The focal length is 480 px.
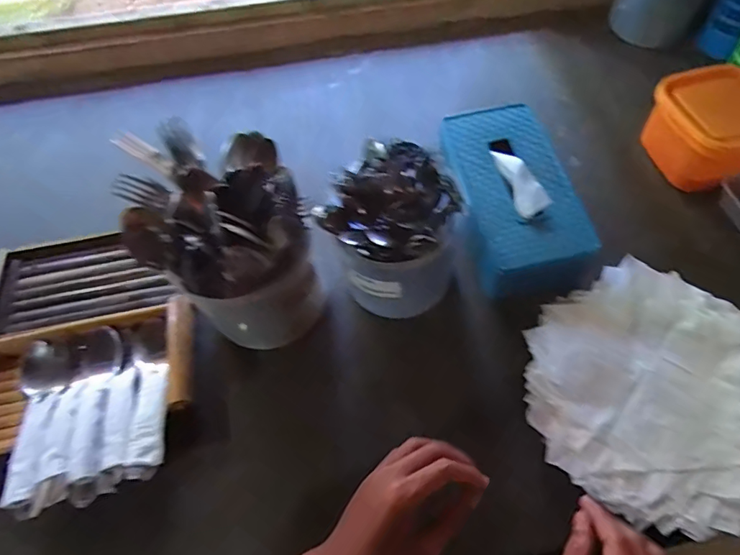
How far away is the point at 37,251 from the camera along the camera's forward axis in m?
0.653

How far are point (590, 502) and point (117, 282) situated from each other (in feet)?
1.901

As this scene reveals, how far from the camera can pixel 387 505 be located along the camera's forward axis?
0.363 metres

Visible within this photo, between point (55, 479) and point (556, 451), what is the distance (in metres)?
0.468

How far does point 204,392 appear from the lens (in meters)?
0.563

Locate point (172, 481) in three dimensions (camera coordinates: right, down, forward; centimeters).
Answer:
(-20.0, 20.9, 51.6)

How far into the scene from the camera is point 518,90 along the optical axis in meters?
0.726

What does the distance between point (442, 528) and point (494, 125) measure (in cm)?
45.6

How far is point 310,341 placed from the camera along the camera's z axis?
56.0 centimetres

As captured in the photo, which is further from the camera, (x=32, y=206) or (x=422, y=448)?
(x=32, y=206)

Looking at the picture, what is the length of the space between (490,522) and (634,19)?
0.788m

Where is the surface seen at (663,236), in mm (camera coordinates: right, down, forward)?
(396, -56, 612)

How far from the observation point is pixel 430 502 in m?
0.377

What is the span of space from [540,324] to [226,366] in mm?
354

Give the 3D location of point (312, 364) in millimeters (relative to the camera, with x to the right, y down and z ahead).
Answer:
(-62, 96, 541)

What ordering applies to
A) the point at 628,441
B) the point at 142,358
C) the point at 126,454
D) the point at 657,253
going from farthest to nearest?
the point at 657,253, the point at 142,358, the point at 126,454, the point at 628,441

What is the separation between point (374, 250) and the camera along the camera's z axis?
446 millimetres

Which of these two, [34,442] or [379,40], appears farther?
[379,40]

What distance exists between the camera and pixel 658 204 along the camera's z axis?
2.050 ft

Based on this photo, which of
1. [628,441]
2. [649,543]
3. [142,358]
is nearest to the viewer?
[649,543]

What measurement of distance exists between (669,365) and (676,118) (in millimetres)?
335

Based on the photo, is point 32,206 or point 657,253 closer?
point 657,253

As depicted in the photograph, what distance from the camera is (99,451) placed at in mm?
490
